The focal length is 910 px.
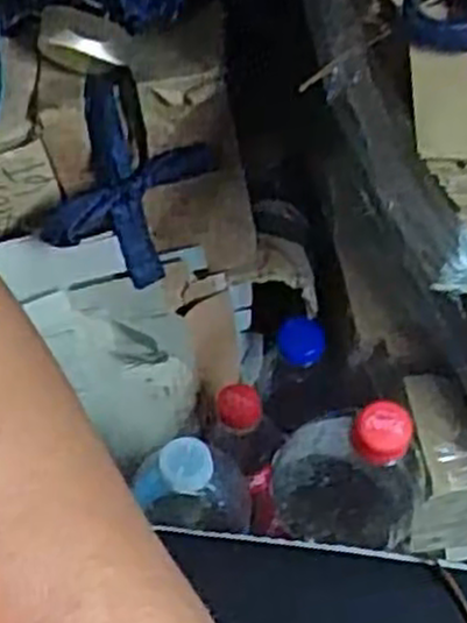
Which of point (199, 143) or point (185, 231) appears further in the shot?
point (185, 231)

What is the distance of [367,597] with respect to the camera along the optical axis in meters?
0.31

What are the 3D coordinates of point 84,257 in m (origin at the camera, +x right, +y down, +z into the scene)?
(-0.092, -0.032, 0.570)

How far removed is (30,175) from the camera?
547 millimetres

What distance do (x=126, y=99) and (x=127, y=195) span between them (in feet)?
0.18

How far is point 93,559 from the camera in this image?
22.6 centimetres

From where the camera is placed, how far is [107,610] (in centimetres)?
22.2

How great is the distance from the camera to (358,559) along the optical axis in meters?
0.32

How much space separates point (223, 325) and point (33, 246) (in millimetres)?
154

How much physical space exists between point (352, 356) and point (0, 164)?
26.0cm

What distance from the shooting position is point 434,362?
612 millimetres

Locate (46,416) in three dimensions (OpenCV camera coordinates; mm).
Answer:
(-51, 29, 246)

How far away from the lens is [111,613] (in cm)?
22.2

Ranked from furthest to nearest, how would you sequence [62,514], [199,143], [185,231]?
[185,231] → [199,143] → [62,514]

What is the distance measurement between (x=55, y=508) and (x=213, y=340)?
0.42 m

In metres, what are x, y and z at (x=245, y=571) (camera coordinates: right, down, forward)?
(0.004, 0.093, 0.320)

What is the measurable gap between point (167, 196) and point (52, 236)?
76mm

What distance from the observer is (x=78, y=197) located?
0.54m

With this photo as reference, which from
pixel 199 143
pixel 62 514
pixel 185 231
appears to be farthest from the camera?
pixel 185 231

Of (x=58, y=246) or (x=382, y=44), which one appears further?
(x=58, y=246)

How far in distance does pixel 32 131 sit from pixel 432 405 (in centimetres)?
29.4

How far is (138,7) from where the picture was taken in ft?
1.83
